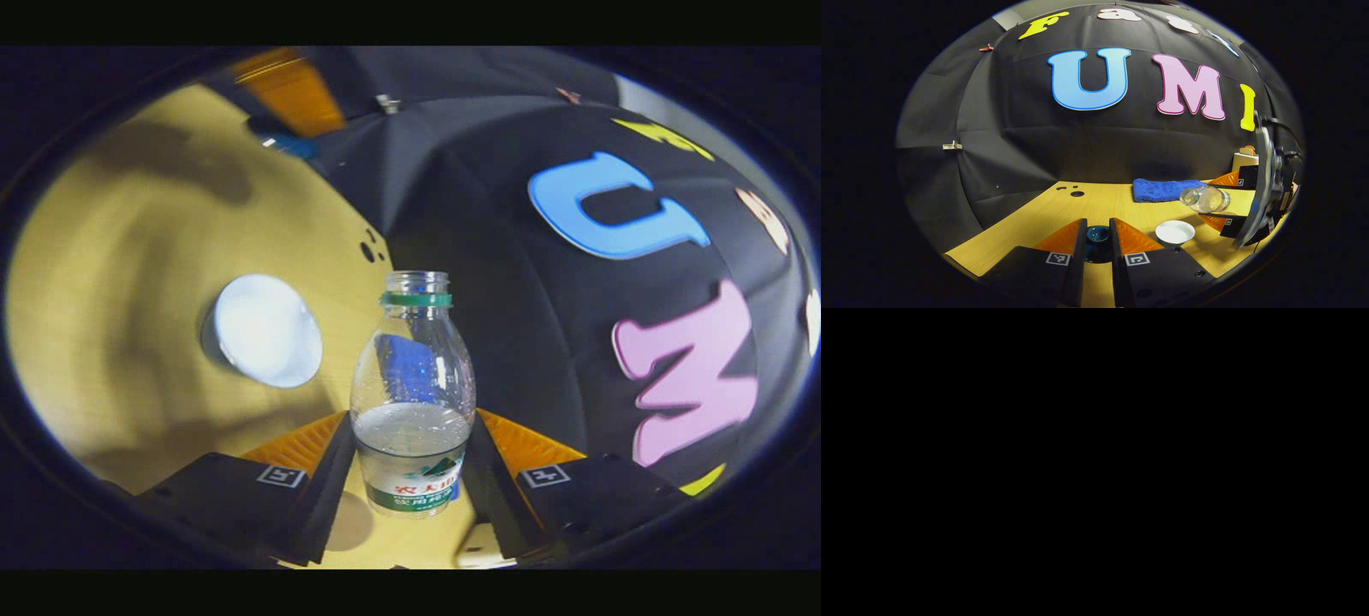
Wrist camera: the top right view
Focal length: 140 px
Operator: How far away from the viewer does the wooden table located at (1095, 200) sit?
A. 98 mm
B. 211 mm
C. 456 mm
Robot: C. 456 mm
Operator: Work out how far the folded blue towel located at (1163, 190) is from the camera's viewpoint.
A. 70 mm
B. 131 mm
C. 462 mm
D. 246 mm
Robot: C. 462 mm
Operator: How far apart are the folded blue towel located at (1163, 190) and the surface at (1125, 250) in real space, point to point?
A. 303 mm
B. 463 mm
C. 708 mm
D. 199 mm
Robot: B. 463 mm
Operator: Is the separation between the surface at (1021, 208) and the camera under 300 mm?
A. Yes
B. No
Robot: B. No
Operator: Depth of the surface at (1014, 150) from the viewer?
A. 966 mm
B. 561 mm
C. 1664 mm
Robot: B. 561 mm
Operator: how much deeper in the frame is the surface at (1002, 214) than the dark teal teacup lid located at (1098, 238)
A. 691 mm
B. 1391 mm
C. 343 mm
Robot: C. 343 mm
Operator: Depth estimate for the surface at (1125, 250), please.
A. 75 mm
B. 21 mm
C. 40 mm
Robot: A. 75 mm
